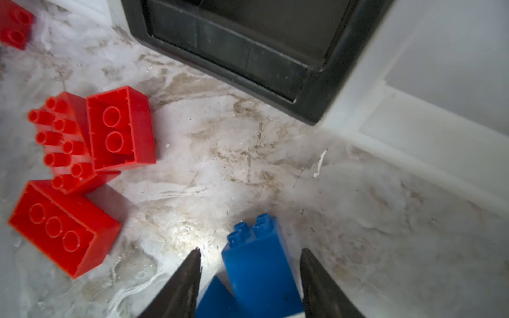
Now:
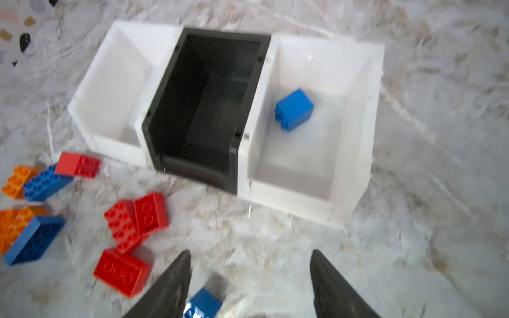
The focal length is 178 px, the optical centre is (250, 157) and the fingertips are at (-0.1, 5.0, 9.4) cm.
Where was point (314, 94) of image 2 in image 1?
out of view
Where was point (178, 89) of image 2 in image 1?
out of view
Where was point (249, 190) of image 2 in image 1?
[369, 117]
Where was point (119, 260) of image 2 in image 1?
[56, 206]
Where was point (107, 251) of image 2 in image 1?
[35, 186]
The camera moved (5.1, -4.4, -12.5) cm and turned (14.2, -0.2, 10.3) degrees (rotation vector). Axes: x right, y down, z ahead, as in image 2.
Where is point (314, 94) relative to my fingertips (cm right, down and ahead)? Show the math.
In image 1: out of view, so can't triangulate
Estimated depth ~ 26.2 cm
Right of the camera ~ 9.3 cm
Down from the camera ~ -8.7 cm
From the fingertips = (right, down, depth) - fingertips = (9.3, -8.7, 26.2) - (-0.1, 5.0, 9.4) = (9.4, -13.7, 16.8) cm
Between the fingers? no
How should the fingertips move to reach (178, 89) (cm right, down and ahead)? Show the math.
In image 1: out of view, so can't triangulate
Estimated depth ~ 24.0 cm
Right of the camera ~ -9.7 cm
Down from the camera ~ -8.6 cm
From the fingertips = (right, down, depth) - fingertips = (-9.7, -8.6, 24.0) - (-0.1, 5.0, 9.4) = (-9.6, -13.6, 14.6) cm
Between the fingers? no
